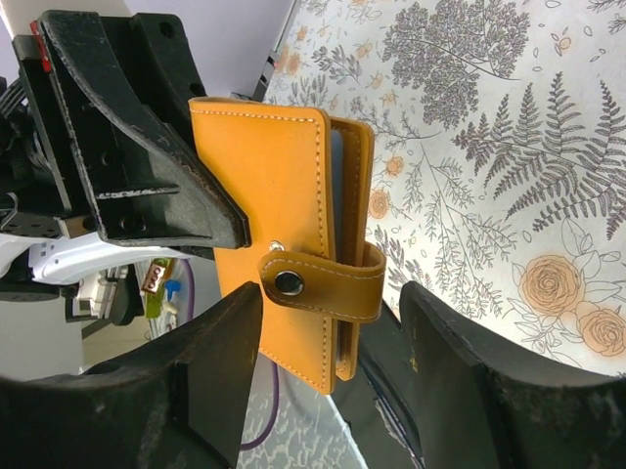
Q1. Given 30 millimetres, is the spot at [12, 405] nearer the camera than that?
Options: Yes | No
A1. No

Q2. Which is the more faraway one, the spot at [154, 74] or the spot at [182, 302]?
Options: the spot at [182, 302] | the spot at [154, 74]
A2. the spot at [182, 302]

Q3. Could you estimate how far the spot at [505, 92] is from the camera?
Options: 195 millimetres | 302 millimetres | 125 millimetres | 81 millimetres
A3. 302 millimetres

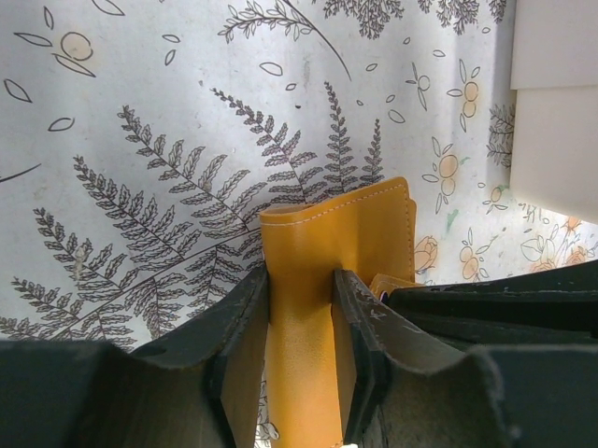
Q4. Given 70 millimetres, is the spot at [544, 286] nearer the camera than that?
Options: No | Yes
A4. No

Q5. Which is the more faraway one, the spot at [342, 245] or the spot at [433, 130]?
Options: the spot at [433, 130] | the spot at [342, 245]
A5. the spot at [433, 130]

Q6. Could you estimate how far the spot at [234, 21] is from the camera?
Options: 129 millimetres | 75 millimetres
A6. 129 millimetres

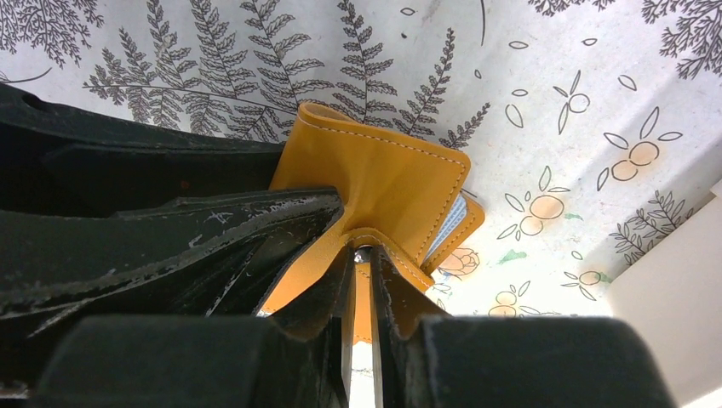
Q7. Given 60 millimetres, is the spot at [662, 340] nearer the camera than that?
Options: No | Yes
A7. No

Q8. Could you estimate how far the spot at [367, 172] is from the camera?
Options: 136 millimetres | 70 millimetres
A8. 136 millimetres

